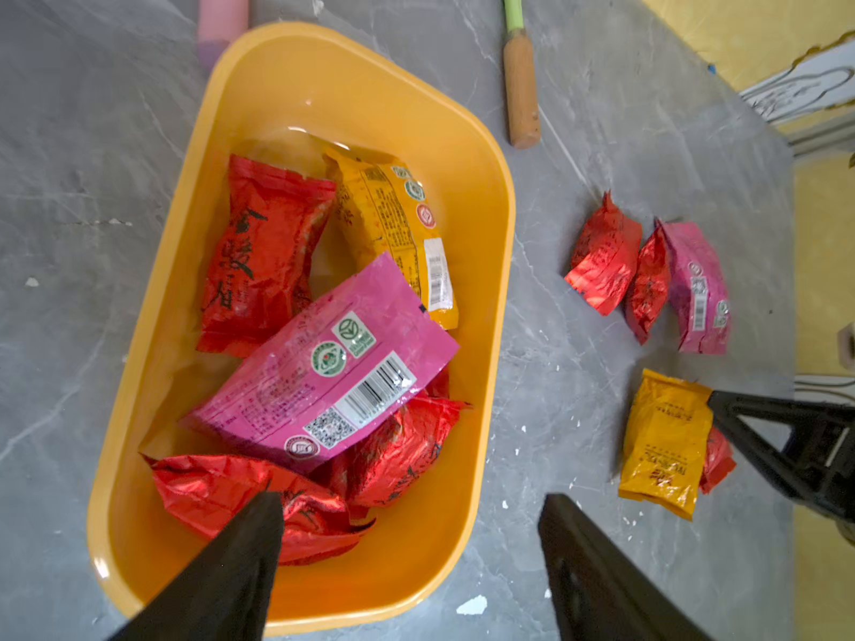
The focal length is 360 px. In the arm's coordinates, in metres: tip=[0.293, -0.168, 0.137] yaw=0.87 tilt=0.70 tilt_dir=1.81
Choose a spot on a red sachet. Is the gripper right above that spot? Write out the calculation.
Red sachet: pixel (222, 489)
Going straight down, the gripper lands at: (334, 446)
Error right in the image ≈ -0.044 m
Error up in the image ≈ -0.013 m
Image right, in the arm's axes = (cos(yaw), sin(yaw)) = (cos(0.87), sin(0.87)) = (0.645, 0.764)
Image up, in the arm's axes = (-sin(yaw), cos(yaw)) = (-0.764, 0.645)
Move = error right × image right + error up × image up = -0.044 × (0.645, 0.764) + (-0.013) × (-0.764, 0.645) = (-0.018, -0.042) m
New position = tip + move = (0.293, -0.168) + (-0.018, -0.042) = (0.275, -0.210) m
Length of the move = √((-0.018)² + (-0.042)²) = 0.046 m
Lined up (within 0.02 m)? 0.046 ≥ 0.02, so no
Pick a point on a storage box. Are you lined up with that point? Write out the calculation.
Storage box: pixel (277, 83)
Going straight down, the gripper lands at: (334, 446)
Error right in the image ≈ -0.024 m
Error up in the image ≈ 0.165 m
Image right, in the arm's axes = (cos(yaw), sin(yaw)) = (cos(0.87), sin(0.87)) = (0.645, 0.764)
Image up, in the arm's axes = (-sin(yaw), cos(yaw)) = (-0.764, 0.645)
Move = error right × image right + error up × image up = -0.024 × (0.645, 0.764) + 0.165 × (-0.764, 0.645) = (-0.142, 0.088) m
New position = tip + move = (0.293, -0.168) + (-0.142, 0.088) = (0.151, -0.080) m
Length of the move = √((-0.142)² + 0.088²) = 0.167 m
Lined up (within 0.02 m)? 0.167 ≥ 0.02, so no
